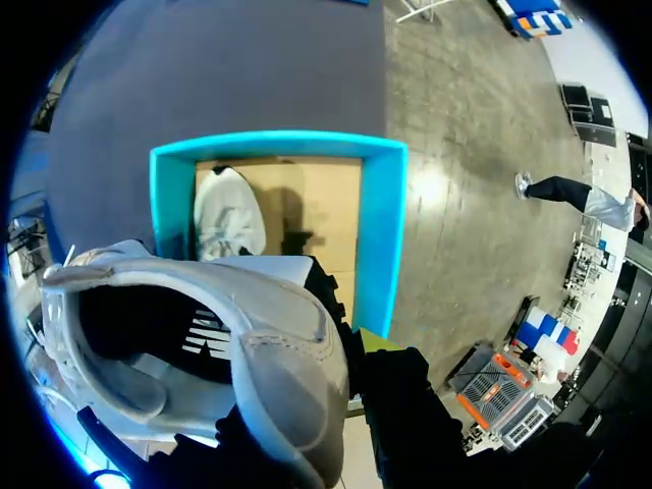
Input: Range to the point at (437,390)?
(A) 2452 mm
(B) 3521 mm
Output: A
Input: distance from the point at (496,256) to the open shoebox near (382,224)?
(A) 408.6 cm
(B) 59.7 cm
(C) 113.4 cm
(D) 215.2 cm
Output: D
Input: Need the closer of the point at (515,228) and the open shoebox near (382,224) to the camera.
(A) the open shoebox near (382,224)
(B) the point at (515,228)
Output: A
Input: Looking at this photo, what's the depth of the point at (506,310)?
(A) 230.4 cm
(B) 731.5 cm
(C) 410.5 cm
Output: A
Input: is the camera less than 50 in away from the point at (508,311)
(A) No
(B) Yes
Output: A
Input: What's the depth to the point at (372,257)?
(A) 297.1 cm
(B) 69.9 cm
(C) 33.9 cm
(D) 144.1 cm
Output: C
